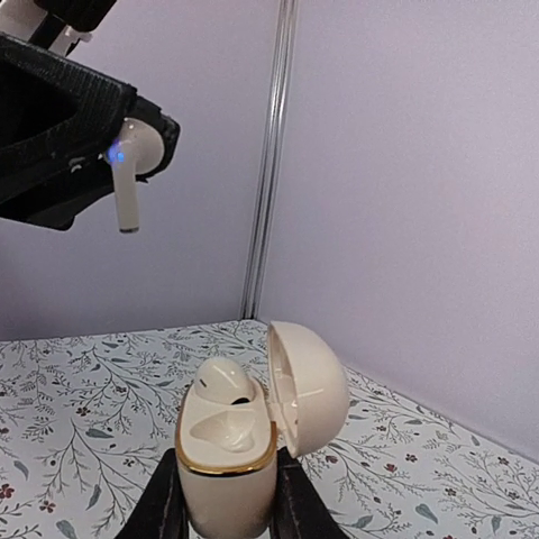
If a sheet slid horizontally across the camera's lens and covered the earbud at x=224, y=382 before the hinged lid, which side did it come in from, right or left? left
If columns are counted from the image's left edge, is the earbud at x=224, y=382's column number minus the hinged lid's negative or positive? negative
